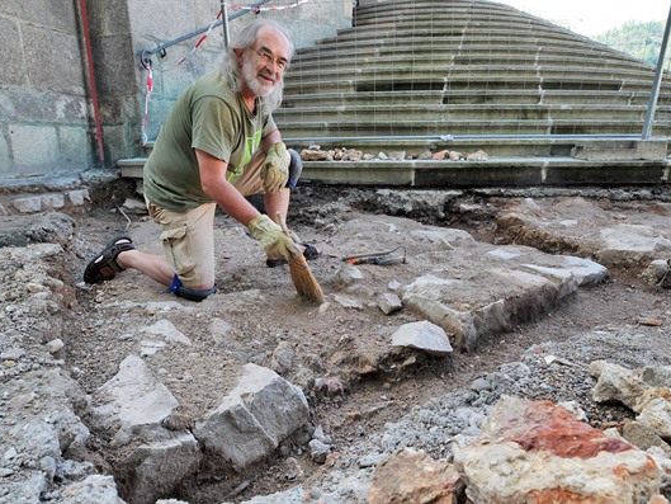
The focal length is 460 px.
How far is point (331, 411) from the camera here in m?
1.67

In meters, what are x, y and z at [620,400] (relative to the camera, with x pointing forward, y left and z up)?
(1.32, -0.84, -0.44)

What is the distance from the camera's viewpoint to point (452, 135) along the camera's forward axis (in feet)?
16.8

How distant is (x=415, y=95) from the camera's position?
591cm

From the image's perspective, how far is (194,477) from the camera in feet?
4.41

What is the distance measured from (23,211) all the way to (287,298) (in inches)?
102

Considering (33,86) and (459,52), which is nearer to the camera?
(33,86)

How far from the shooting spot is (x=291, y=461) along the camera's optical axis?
57.4 inches

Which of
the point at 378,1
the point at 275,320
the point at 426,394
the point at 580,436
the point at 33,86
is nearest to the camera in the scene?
the point at 580,436

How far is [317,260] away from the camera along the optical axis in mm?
2791

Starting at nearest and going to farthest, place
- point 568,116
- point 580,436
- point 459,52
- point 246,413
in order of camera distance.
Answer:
point 580,436
point 246,413
point 568,116
point 459,52

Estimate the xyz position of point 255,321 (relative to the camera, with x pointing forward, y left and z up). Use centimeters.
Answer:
(209, 36, -32)

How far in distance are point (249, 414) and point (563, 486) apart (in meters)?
0.93

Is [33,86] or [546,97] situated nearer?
[33,86]

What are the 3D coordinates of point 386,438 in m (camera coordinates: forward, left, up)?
(1.33, -0.15, -0.55)

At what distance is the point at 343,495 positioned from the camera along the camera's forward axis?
1094 millimetres

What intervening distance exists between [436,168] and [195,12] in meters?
3.56

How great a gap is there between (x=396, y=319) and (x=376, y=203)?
208 centimetres

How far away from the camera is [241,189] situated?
2945mm

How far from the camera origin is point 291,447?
59.3 inches

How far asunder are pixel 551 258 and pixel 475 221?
1110 mm

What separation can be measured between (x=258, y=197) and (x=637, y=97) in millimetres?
5417

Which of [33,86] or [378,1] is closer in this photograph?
[33,86]
